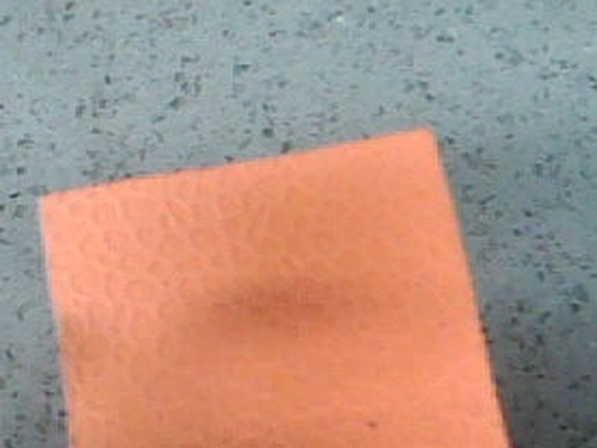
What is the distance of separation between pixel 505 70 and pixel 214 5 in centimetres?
6.6

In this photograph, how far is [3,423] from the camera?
20.4cm

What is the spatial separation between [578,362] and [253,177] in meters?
0.09

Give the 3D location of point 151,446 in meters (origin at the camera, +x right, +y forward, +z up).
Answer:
(-0.019, 0.141, -0.029)

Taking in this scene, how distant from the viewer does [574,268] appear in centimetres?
21.6

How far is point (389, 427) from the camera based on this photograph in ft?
0.47

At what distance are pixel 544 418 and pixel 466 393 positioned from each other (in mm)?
68

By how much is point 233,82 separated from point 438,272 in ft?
0.31

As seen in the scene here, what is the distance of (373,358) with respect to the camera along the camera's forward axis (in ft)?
0.48

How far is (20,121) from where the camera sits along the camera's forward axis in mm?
225

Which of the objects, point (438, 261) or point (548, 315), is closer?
point (438, 261)

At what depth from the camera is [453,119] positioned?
22.6 centimetres

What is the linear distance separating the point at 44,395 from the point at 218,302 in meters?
0.07

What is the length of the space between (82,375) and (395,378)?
42mm

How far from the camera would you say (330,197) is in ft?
0.50

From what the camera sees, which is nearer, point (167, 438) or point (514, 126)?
point (167, 438)

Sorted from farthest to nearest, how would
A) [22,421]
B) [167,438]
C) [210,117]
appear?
[210,117], [22,421], [167,438]

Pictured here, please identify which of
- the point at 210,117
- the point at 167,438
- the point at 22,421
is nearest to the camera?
the point at 167,438

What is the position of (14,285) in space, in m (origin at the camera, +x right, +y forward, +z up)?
(-0.056, 0.213, -0.012)

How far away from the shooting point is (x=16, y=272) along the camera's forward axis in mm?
214

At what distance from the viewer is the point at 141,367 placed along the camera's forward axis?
14.4 cm

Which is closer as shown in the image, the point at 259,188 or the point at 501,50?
the point at 259,188

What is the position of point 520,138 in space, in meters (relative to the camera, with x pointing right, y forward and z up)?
(0.048, 0.225, 0.018)
